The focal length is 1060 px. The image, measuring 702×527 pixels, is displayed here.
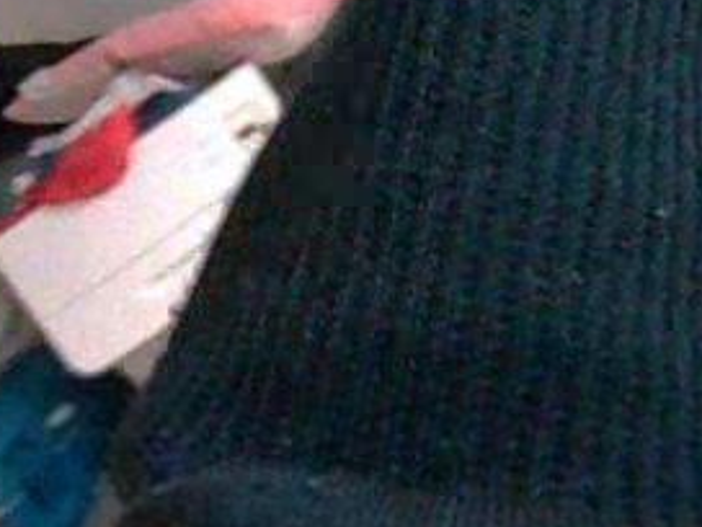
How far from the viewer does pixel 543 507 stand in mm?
56

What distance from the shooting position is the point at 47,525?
1.138m

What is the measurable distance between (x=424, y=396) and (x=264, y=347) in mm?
11

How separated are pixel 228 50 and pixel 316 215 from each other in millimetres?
1213

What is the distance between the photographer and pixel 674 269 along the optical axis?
0.061 metres

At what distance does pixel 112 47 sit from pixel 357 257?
1334 millimetres

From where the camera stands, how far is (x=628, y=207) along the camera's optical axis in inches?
2.40

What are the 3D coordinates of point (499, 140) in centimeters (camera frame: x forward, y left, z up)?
(6.2, -0.9, 0.7)

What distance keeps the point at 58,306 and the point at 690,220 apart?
1142 mm

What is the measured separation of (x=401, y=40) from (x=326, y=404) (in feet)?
0.076

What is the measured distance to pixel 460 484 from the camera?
0.057m

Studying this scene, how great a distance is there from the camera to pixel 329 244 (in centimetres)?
6.5

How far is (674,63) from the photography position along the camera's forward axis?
6.5cm

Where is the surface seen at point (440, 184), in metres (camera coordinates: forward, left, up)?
(0.062, -0.005, 0.004)

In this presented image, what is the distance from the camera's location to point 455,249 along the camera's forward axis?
0.060 m

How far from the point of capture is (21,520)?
1.116 metres

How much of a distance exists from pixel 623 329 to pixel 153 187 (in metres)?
1.132

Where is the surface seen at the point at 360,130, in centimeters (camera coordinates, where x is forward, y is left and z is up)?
(6.6, -0.1, 0.8)
